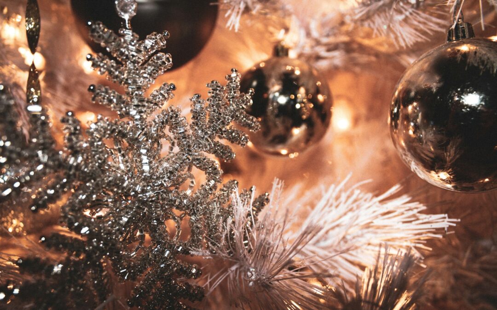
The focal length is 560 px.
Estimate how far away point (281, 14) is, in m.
0.368
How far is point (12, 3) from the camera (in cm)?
34.5
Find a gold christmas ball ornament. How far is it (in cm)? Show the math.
Location: (287, 104)
Edge pixels: (278, 45), (297, 155)
Size in the image = sqrt((297 - 278)^2 + (155 - 45)^2) = 112 px
True size: about 6.9 cm
Distance from the camera = focal length * true size / size in the image = 560 * 6.9 / 112 = 34.5 cm
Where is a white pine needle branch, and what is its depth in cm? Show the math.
Location: (312, 245)
Edge pixels: (205, 273), (445, 215)
Size in the image = sqrt((445 - 205)^2 + (273 - 215)^2) = 247 px
True size: about 13.5 cm
Distance from the camera = focal length * true size / size in the image = 560 * 13.5 / 247 = 30.6 cm
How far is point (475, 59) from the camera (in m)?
0.266
